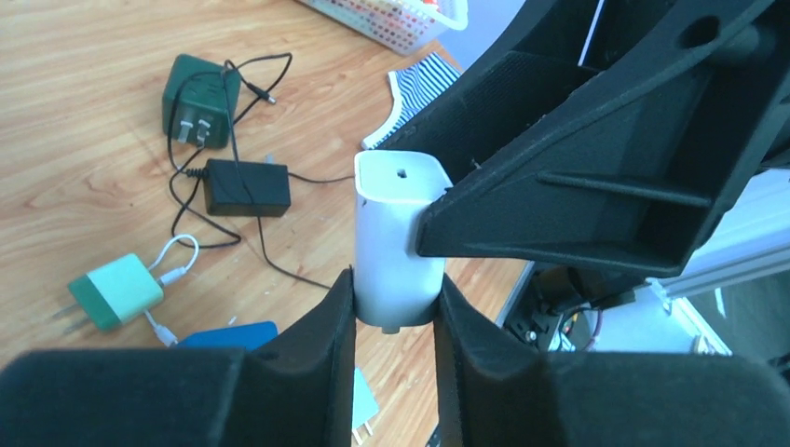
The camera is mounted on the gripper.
Q: How long is the black adapter at pixel (265, 176) please? Use m.
A: Roughly 0.074 m.
Q: Judging by the image, how wide do you think the black adapter at pixel (265, 176) is? Use m.
A: Maybe 0.049 m.
Q: Between the plug at pixel (201, 128) and the black adapter at pixel (265, 176), what's the distance? Use m.
A: Straight line: 0.068 m.
